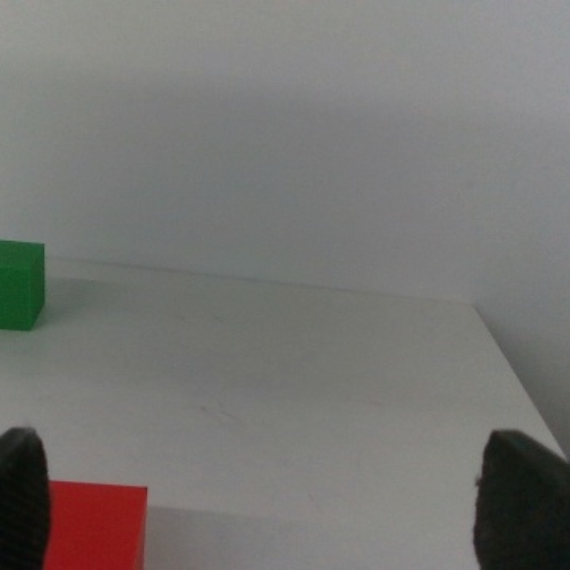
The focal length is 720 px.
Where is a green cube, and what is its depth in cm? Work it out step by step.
Position in the image: (2, 284)
Edge pixels: (0, 239), (0, 328)
Size in pixels = 328 - 239 = 89 px
Real size ≈ 7.0 cm
Depth = focal length · real size / size in pixels = 720 · 7.0 / 89 = 56.6 cm
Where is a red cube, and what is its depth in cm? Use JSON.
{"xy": [98, 524], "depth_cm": 28.6}
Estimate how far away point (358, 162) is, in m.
0.62
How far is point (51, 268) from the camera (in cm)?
60.7
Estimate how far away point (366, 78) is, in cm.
59.5
